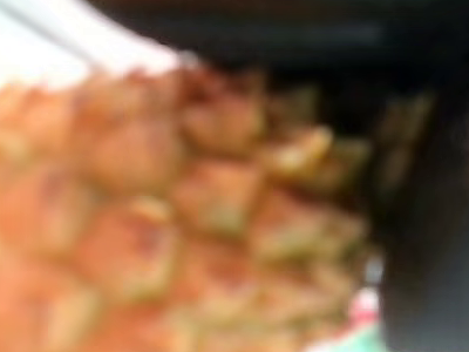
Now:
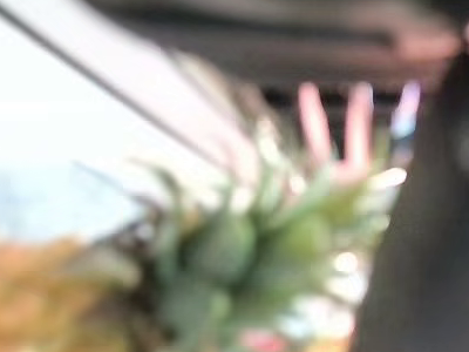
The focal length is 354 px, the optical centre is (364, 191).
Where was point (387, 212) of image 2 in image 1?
moved
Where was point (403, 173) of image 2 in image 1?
moved
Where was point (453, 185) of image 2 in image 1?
moved
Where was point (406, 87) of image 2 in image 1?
moved
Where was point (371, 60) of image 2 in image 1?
moved
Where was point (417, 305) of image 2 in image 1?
moved
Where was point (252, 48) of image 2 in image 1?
on the gripper
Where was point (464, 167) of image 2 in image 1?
moved
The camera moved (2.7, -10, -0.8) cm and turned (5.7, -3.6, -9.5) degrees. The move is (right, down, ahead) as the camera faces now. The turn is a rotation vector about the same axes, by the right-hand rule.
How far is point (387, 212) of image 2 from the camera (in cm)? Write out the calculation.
In image 1: it moved, so can't triangulate
Depth ~ 8.2 cm
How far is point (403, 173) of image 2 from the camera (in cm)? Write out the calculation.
In image 1: it moved, so can't triangulate
Depth ~ 7.5 cm
